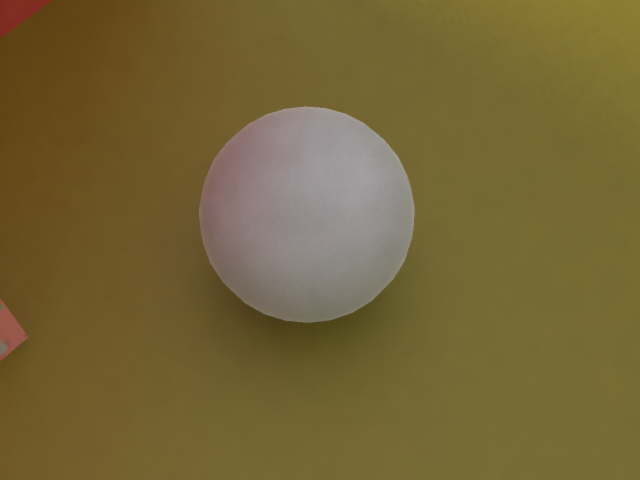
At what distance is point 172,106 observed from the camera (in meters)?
0.362

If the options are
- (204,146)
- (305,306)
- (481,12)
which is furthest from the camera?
(481,12)

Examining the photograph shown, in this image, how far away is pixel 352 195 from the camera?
27.1 centimetres

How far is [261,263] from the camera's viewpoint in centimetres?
27.4

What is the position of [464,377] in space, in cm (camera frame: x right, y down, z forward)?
(4.8, 4.5, 31.4)

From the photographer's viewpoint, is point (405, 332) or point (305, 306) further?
point (405, 332)

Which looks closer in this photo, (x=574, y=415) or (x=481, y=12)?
(x=574, y=415)

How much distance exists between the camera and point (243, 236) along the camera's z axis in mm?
274

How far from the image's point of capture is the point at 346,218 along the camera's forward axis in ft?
0.886

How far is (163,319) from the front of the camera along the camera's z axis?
0.322 metres

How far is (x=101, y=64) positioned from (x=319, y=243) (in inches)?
5.87

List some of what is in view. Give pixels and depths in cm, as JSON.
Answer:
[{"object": "ball", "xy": [306, 214], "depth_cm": 26.8}]

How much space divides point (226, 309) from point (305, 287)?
2.22 inches

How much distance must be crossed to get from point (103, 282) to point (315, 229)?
9.6cm

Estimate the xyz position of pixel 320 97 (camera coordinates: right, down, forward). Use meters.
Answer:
(0.000, -0.055, 0.364)

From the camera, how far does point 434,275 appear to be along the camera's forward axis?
0.330m

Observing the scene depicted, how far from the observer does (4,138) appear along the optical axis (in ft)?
1.163

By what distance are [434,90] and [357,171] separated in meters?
0.105
